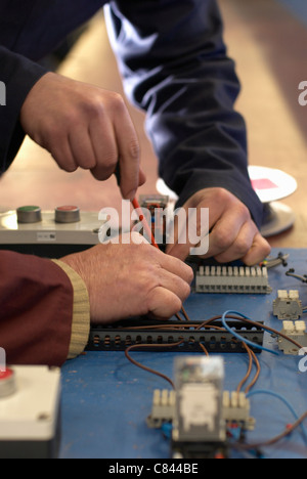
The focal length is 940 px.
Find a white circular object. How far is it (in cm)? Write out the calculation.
Location: (271, 183)
Endpoints: (250, 176), (295, 190)
Size in pixels = √((295 - 250)² + (190 - 176)²) = 47 px
Physical size ≈ 5.5 cm
Distance = focal length × physical size / size in pixels = 940 × 5.5 / 47 = 110.0 cm
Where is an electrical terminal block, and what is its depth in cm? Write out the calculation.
Location: (232, 279)
Endpoints: (195, 278), (267, 280)
Size in pixels = √((267 - 195)² + (280 - 278)²) = 72 px
Physical size ≈ 6.7 cm
Distance = focal length × physical size / size in pixels = 940 × 6.7 / 72 = 87.5 cm
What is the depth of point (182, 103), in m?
1.121
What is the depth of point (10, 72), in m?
0.856
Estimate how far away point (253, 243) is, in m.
0.920
